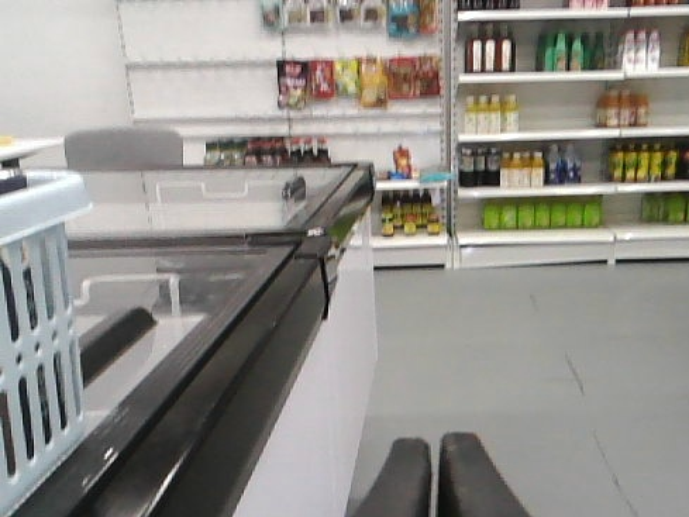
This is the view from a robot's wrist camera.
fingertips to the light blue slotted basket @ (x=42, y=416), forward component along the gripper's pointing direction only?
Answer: 22.2 centimeters
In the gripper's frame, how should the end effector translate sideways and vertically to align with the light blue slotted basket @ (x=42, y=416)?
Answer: 20.1 centimeters to the left; 11.6 centimeters down
